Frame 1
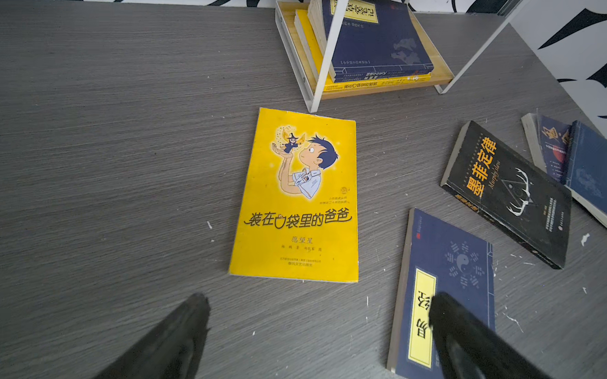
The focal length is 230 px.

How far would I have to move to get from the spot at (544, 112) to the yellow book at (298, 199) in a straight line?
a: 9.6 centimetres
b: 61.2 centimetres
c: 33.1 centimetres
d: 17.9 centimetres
b
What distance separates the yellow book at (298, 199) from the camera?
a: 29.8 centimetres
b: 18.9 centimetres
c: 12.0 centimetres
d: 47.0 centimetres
a
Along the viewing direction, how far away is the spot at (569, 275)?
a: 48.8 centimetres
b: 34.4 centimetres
b
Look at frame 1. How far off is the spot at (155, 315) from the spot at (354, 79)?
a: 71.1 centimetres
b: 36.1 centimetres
b
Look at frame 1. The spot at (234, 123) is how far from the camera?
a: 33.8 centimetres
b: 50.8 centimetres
a
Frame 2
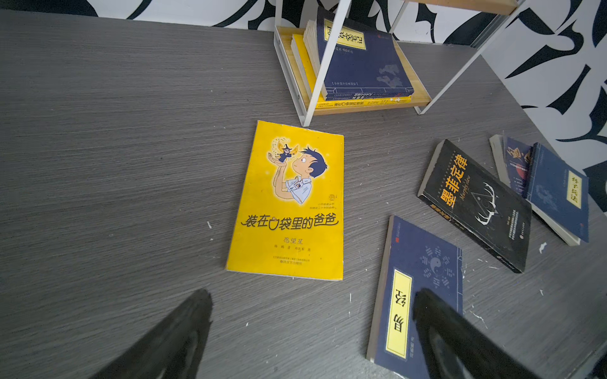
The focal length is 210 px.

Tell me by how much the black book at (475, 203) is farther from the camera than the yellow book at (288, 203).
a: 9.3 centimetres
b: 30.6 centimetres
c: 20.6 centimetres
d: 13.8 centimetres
a
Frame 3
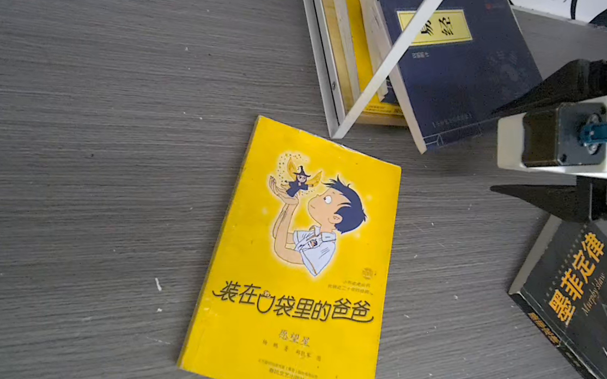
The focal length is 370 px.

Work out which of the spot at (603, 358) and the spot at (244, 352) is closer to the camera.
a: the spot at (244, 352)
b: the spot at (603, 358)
a
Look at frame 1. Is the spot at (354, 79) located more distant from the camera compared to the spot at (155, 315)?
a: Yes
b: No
a
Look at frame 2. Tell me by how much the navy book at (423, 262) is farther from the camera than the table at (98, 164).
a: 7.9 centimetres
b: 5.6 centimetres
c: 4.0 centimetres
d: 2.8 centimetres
b
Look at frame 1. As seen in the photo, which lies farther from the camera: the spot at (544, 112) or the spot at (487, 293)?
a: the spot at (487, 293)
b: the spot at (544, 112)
b
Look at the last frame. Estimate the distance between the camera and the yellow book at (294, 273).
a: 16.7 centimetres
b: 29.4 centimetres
b
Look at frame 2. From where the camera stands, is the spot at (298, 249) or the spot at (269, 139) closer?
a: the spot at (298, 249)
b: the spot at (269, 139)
a
